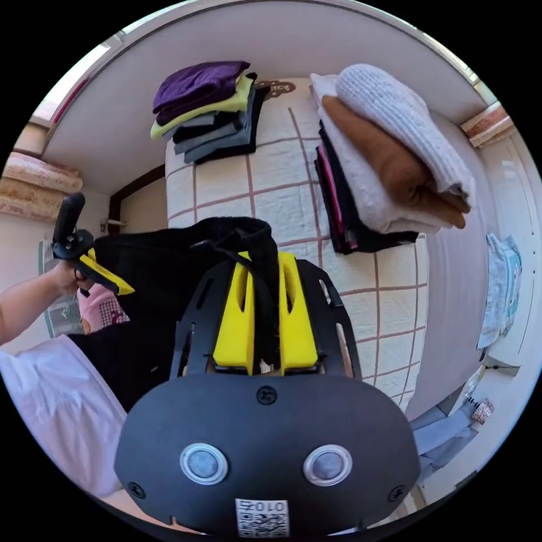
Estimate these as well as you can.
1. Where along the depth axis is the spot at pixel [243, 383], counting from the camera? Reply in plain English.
The camera is separated from the spot at pixel [243, 383] by 4.7cm.
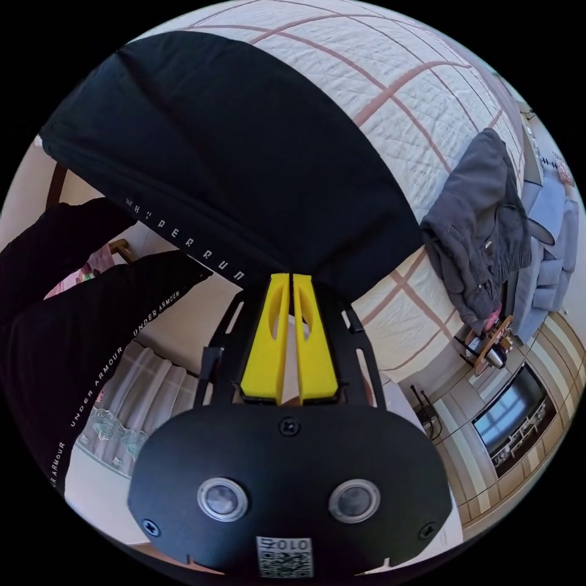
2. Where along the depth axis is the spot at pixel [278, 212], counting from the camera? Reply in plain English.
The camera is separated from the spot at pixel [278, 212] by 16.1cm.
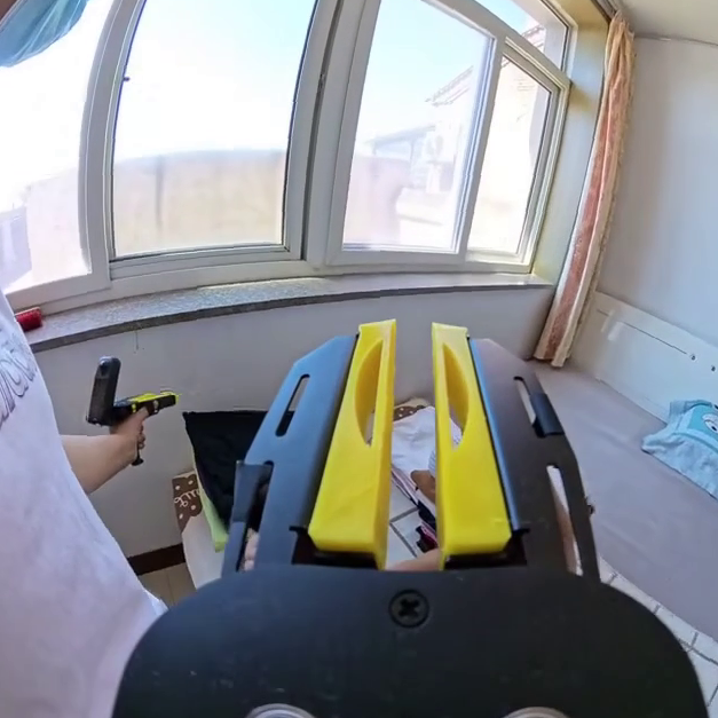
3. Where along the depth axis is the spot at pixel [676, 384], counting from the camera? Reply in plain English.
The camera is separated from the spot at pixel [676, 384] by 126.2cm.
